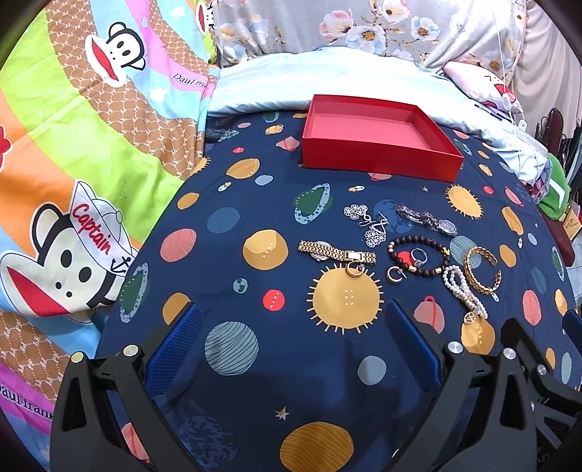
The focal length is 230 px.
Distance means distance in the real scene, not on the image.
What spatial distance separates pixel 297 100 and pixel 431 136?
297 mm

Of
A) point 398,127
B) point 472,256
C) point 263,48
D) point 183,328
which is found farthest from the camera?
point 263,48

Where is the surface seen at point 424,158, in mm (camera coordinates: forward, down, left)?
(257, -106, -183)

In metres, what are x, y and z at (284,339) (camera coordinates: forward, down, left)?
(0.168, 0.084, 0.006)

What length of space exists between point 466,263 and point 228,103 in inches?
21.60

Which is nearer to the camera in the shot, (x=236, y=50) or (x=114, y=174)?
(x=114, y=174)

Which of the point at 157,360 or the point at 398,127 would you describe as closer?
the point at 157,360

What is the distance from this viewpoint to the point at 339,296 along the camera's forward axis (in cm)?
19.0

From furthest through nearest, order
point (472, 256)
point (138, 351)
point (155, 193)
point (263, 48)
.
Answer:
point (263, 48)
point (155, 193)
point (472, 256)
point (138, 351)

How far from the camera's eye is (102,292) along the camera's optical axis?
211mm

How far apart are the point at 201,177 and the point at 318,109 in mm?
299

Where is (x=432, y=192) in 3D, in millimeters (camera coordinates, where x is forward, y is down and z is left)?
(265, -61, -198)

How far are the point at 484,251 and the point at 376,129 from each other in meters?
0.31

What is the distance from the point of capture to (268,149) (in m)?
0.36

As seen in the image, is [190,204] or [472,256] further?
[190,204]

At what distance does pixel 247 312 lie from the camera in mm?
185

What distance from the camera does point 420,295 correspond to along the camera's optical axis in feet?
0.60

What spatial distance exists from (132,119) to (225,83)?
41.7cm

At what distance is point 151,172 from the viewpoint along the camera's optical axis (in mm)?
325

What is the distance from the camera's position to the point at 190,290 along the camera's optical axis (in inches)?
7.89

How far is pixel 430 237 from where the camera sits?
0.22m

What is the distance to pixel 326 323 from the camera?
0.17 m

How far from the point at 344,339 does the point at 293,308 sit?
5.0cm
